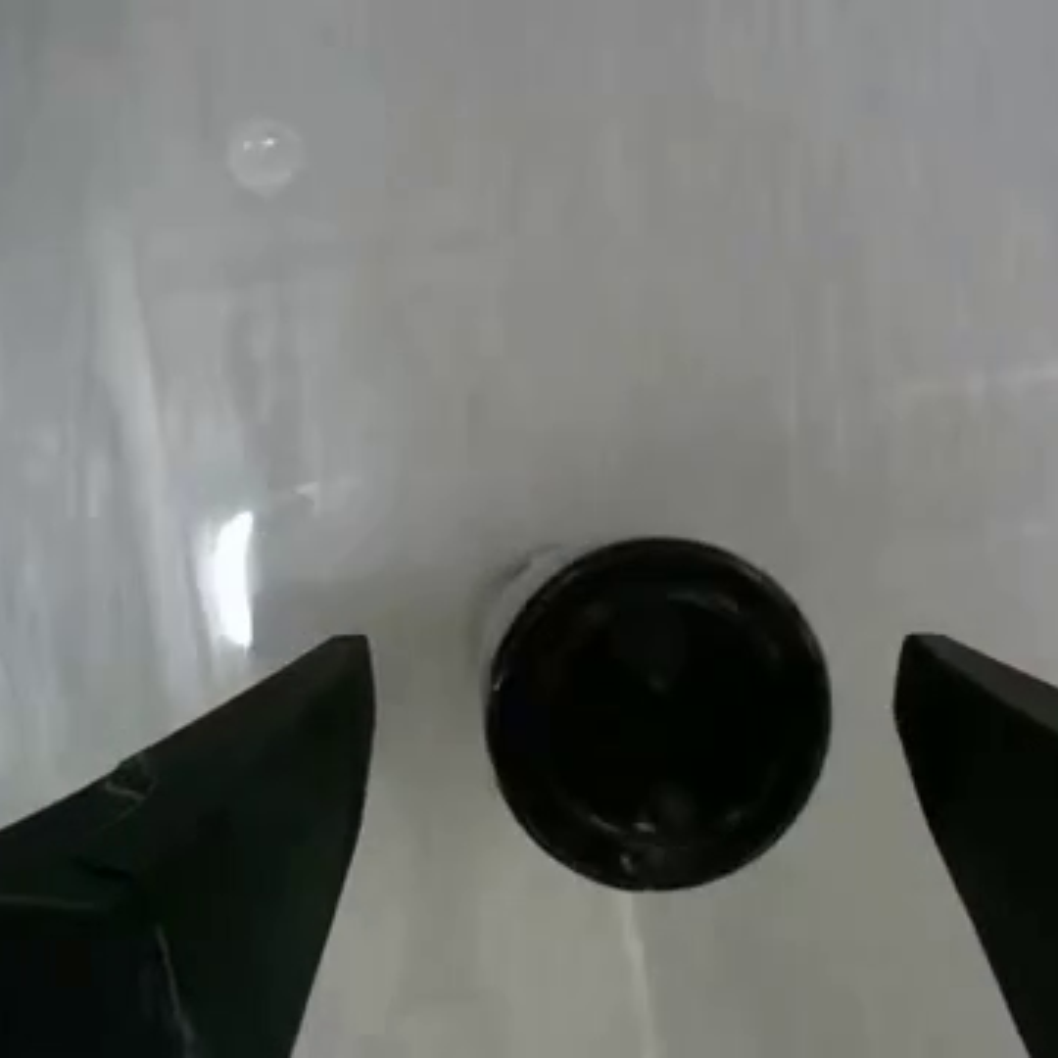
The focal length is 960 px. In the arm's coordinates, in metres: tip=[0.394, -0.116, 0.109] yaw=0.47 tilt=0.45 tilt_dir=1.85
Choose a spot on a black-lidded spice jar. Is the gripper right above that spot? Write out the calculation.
Black-lidded spice jar: at (656, 706)
Going straight down, the gripper lands at: (641, 683)
Offset right in the image ≈ 0.003 m
Offset up in the image ≈ -0.004 m
Image right, in the arm's axes = (cos(yaw), sin(yaw)) = (cos(0.47), sin(0.47)) = (0.892, 0.453)
Image up, in the arm's axes = (-sin(yaw), cos(yaw)) = (-0.453, 0.892)
Move = offset right × image right + offset up × image up = 0.003 × (0.892, 0.453) + (-0.004) × (-0.453, 0.892) = (0.004, -0.002) m
New position = tip + move = (0.394, -0.116) + (0.004, -0.002) = (0.398, -0.118) m
Distance to move = √(0.004² + (-0.002)²) = 0.004 m
Lined up (within 0.02 m)? 0.004 < 0.02, so yes
